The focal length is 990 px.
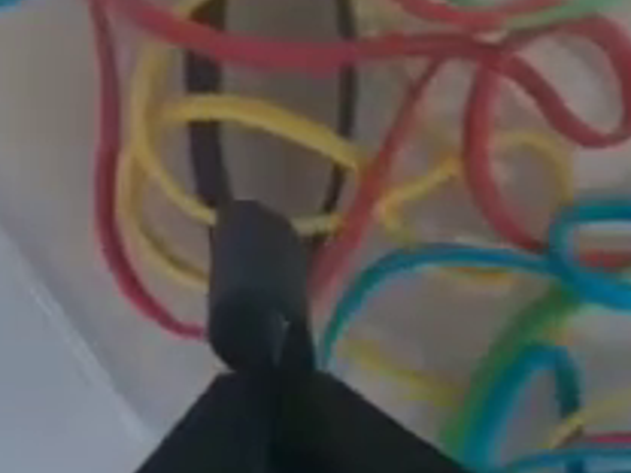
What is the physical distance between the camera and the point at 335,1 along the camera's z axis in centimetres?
13.8

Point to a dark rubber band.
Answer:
[204, 80]

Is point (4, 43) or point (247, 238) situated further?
point (4, 43)

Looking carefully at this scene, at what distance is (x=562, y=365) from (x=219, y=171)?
0.062 metres

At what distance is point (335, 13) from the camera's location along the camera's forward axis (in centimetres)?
13.8

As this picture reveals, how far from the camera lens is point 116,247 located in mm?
149

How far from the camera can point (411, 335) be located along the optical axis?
0.157 m

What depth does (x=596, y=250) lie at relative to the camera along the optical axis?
15.5 cm

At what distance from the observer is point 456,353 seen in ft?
0.517

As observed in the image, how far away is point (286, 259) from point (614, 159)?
0.061 m

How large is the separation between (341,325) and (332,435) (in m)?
0.068

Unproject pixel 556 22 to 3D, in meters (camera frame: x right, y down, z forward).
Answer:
(0.034, -0.030, 0.148)

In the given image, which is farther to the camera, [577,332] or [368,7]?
[577,332]

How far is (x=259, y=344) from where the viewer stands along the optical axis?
10.4cm

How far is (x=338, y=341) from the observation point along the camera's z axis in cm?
15.5

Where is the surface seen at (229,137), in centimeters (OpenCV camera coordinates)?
(-1.2, -1.3, 13.5)

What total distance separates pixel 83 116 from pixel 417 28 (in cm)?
5.0
